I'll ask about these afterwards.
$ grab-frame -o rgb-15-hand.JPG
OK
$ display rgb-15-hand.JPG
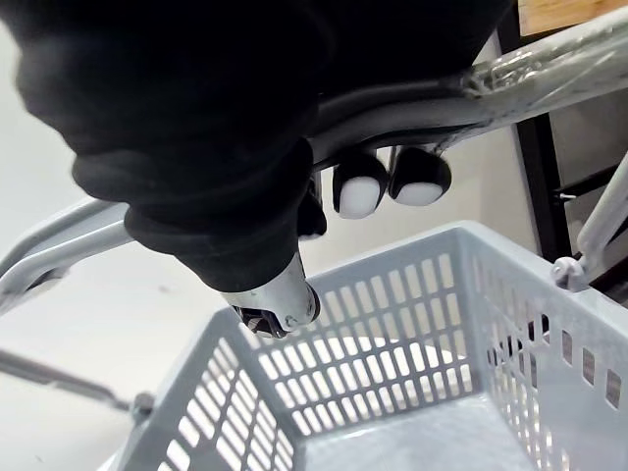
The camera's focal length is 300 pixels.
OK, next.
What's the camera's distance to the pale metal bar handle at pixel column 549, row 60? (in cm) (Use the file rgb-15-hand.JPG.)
Close to 9.2 centimeters.
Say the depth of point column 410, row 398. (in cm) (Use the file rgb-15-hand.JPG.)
Its depth is about 35.5 centimeters.
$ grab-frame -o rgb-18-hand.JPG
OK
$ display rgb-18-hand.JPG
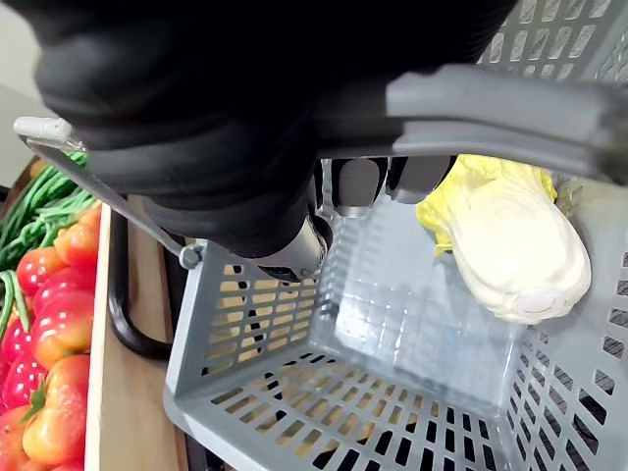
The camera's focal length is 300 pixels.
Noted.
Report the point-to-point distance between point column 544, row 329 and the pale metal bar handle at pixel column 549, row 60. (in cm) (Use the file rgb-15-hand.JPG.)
That's roughly 16.7 centimeters.
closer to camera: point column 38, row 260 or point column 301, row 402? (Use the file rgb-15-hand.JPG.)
Point column 38, row 260 is closer to the camera.
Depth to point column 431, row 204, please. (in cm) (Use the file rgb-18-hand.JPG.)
Estimated at 26.4 centimeters.
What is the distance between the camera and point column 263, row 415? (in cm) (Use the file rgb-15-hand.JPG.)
Estimated at 32.4 centimeters.
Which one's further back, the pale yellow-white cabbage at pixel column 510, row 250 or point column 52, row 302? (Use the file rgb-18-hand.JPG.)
Point column 52, row 302 sits farther back.
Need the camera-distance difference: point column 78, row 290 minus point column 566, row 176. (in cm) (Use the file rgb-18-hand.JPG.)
13.1 centimeters, approximately.
